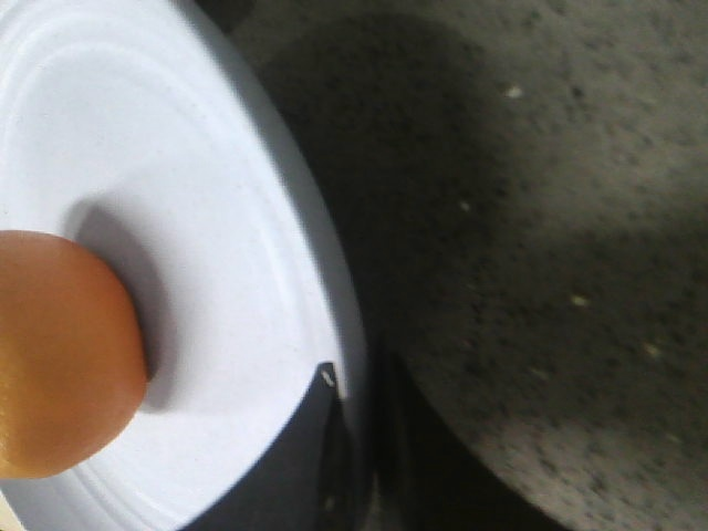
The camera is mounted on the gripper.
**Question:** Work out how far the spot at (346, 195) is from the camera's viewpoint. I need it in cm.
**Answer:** It's 16.3 cm away.

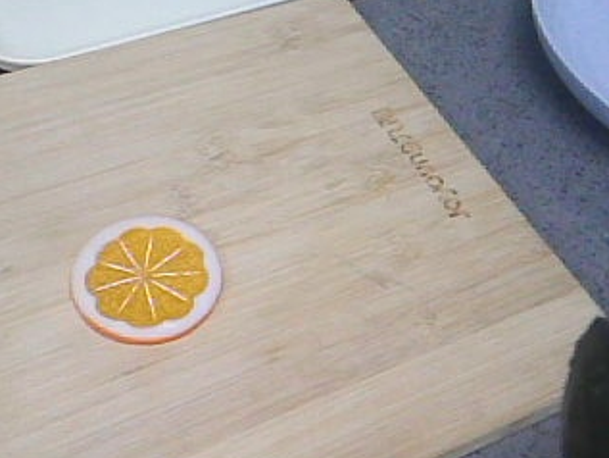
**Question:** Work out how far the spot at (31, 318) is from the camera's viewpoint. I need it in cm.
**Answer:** It's 34.8 cm away.

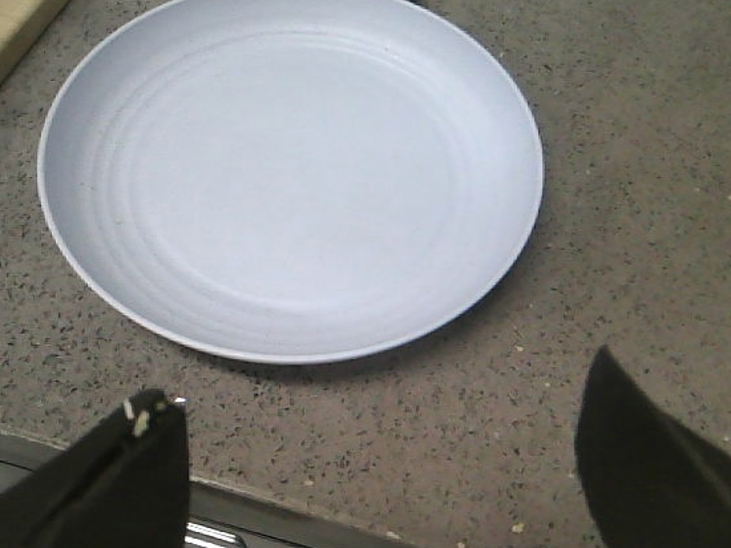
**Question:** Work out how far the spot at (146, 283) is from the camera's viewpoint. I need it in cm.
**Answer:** It's 27.8 cm away.

